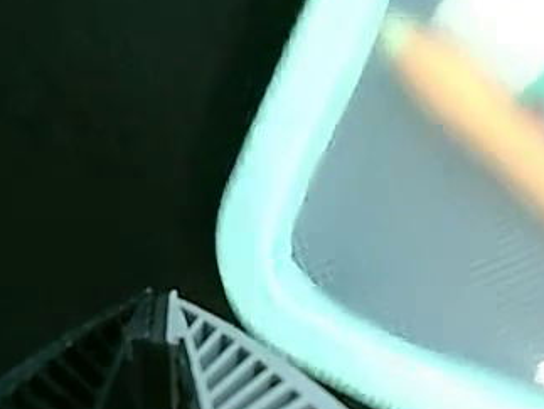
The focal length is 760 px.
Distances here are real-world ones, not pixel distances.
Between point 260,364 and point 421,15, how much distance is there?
0.088 metres

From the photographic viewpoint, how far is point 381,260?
15.7 cm

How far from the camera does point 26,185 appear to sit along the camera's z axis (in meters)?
0.166

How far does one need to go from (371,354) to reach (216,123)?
59mm

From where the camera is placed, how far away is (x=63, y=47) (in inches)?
6.63

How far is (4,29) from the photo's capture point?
0.169m

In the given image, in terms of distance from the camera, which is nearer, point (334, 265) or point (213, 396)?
point (213, 396)

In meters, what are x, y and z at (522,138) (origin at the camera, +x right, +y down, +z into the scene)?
(0.052, -0.014, 0.163)

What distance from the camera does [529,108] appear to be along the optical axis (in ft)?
0.538

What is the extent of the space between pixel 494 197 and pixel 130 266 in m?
0.078

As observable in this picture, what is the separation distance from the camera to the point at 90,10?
0.169m

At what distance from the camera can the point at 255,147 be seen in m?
0.161

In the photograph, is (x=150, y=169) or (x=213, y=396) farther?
(x=150, y=169)

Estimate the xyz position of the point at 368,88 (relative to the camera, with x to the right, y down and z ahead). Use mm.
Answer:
(20, -25, 164)

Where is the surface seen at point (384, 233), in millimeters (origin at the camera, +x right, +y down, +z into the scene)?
(23, 6, 158)

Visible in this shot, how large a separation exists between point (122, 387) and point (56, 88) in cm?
7.7

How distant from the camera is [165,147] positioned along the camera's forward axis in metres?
0.167

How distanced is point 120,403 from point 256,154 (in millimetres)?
63

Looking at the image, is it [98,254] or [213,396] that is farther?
[98,254]

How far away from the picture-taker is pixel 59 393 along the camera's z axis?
0.108m

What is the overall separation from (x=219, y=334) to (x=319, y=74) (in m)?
0.066
